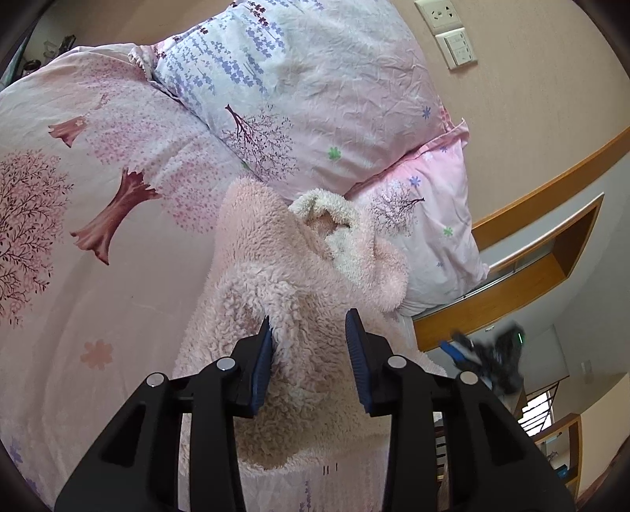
**At what distance from the camera does pixel (x=347, y=129) appear?**
0.335 meters

**Taking pixel (x=146, y=117) as the reference, how far behind it is pixel (x=358, y=166) in depth?**
0.200 meters

**Which is at a greater distance from the camera, pixel (x=493, y=253) or pixel (x=486, y=219)?**
pixel (x=493, y=253)

**What depth does the camera see pixel (x=307, y=169) at?**
0.348 meters

